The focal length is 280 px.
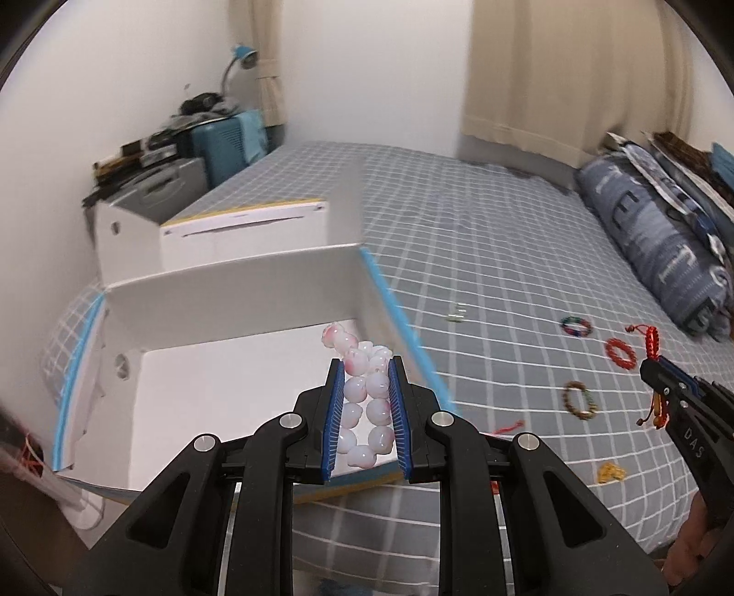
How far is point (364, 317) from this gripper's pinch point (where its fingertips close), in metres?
0.22

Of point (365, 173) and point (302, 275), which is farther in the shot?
point (365, 173)

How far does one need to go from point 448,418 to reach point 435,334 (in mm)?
321

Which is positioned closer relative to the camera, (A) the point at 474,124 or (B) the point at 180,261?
(B) the point at 180,261

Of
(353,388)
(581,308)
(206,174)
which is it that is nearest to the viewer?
(353,388)

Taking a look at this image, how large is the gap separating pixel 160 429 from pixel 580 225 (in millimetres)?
1254

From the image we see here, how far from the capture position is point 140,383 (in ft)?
0.91

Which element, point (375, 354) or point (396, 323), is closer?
point (375, 354)

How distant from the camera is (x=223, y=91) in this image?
0.97 meters

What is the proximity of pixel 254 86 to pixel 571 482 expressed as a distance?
5.014ft

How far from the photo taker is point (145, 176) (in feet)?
2.13

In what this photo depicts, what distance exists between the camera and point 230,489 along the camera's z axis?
58mm

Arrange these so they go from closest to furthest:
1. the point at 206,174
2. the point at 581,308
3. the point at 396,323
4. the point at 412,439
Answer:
1. the point at 412,439
2. the point at 396,323
3. the point at 581,308
4. the point at 206,174

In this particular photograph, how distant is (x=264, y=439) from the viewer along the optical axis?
64 mm

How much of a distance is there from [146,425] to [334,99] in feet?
4.42

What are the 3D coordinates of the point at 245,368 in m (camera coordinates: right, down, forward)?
(-0.147, 0.083, 0.320)

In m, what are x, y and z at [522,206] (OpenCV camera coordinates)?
(0.559, -0.334, 0.849)

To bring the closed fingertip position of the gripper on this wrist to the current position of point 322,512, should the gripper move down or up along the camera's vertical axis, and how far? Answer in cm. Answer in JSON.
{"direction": "down", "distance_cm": 16.1}

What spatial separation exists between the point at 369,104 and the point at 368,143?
0.638ft

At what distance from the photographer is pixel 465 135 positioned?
3.357 feet

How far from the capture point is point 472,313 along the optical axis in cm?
42.3

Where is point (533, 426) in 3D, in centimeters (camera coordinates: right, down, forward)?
(20.3, 15.1, 27.1)

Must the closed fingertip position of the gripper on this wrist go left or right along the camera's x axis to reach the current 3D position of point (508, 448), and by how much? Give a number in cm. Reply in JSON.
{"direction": "right", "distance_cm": 3.9}

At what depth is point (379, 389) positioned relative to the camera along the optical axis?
0.11 m

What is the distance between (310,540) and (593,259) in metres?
0.93

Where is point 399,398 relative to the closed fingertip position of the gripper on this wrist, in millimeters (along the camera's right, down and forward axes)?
(12, -3, -43)

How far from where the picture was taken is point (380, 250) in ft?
1.85
